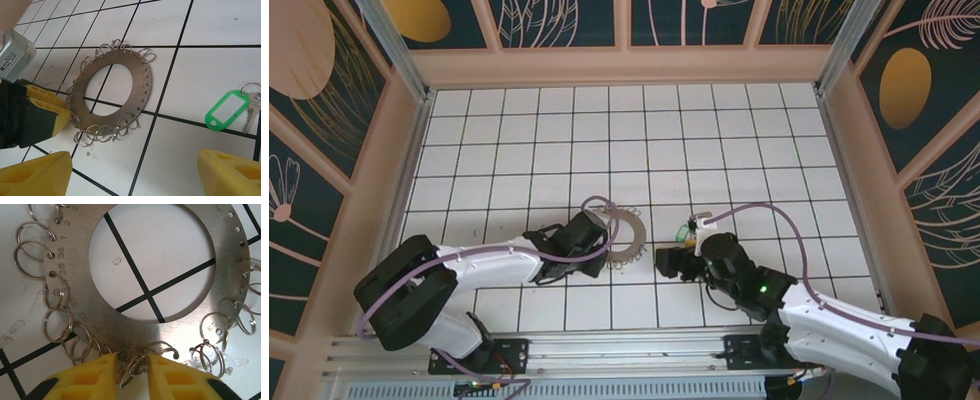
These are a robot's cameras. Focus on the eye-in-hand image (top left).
[INFO] distance from fingertips to the green tag located at (x=226, y=110): 4.6 inches
[INFO] jaw tip to the key located at (x=252, y=111) distance: 5.1 inches
